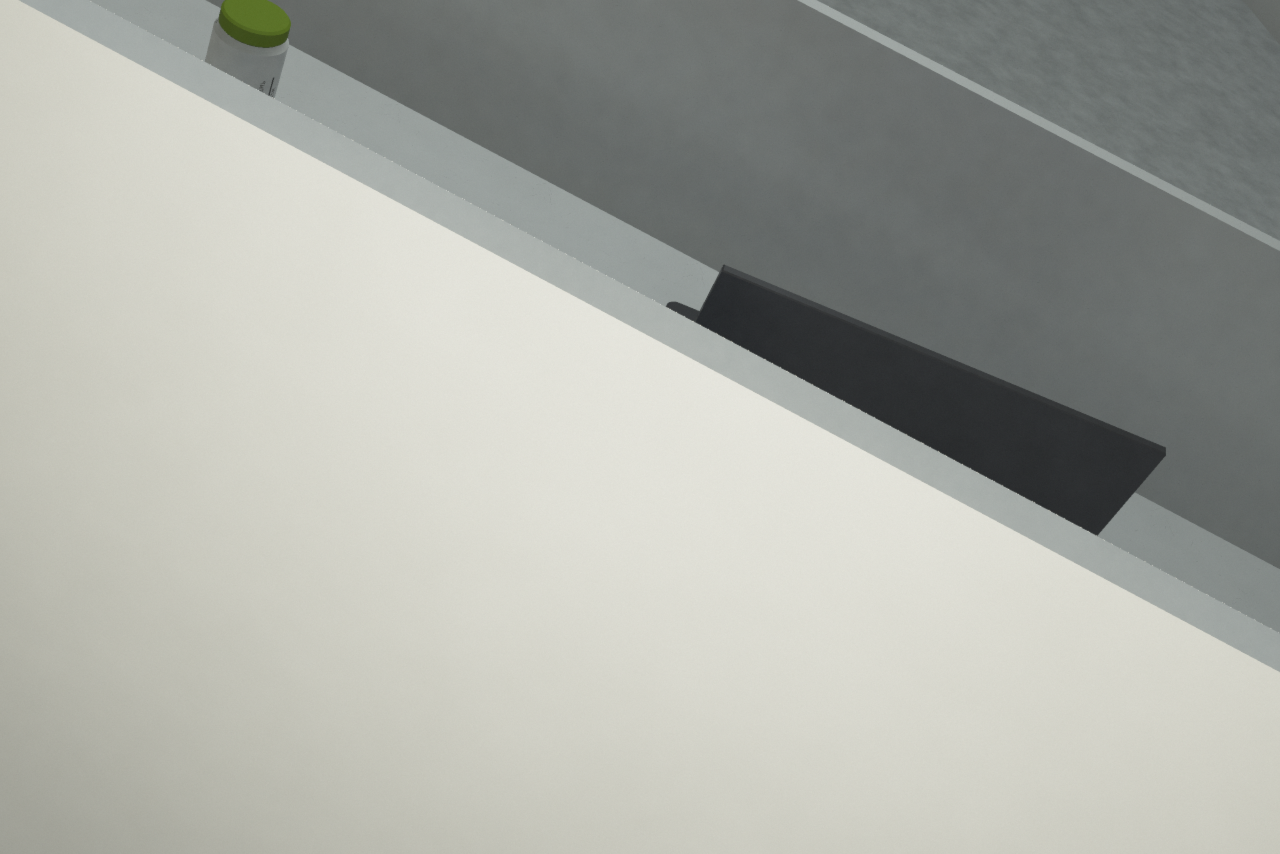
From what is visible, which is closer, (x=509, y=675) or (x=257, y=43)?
(x=509, y=675)

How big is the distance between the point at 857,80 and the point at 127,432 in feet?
3.513

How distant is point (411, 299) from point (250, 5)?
0.904 meters

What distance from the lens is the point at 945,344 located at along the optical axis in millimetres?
1737

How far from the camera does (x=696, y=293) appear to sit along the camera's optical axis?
5.276 feet

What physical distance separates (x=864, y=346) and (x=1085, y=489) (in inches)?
8.06

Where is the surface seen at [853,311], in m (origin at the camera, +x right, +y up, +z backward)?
(0.211, 0.114, -1.751)

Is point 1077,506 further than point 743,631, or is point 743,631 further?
point 1077,506

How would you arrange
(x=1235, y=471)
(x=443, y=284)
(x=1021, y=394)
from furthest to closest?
(x=1235, y=471) → (x=1021, y=394) → (x=443, y=284)

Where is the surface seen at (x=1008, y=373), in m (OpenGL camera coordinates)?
(0.361, 0.052, -1.731)

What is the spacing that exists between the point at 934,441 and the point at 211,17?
0.814 m

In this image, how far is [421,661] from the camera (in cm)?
69.5

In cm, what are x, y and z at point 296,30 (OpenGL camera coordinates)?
(-34.8, 40.1, -178.9)

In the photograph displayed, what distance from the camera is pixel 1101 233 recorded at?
5.327 ft

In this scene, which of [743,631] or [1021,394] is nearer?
[743,631]

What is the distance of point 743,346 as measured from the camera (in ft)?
4.188

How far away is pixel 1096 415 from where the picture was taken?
1723 millimetres

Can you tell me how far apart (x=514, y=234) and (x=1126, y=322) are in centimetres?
117.9

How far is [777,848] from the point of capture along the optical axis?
685 millimetres

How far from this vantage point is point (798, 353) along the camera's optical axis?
4.168 ft

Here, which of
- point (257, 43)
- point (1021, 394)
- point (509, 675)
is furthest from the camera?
point (257, 43)

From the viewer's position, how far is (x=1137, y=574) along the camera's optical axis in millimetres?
580

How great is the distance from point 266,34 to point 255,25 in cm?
1.2
